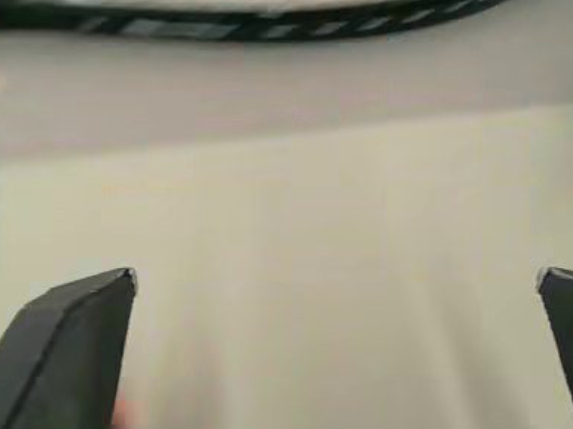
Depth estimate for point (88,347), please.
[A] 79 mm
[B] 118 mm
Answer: A
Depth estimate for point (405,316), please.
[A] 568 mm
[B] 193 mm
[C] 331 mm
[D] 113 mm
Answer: B
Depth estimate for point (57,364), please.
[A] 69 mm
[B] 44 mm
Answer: A
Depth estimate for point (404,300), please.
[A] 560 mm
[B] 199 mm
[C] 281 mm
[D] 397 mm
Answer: B
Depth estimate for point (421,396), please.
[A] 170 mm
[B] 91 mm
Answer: A
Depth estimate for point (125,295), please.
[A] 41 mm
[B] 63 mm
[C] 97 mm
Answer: C
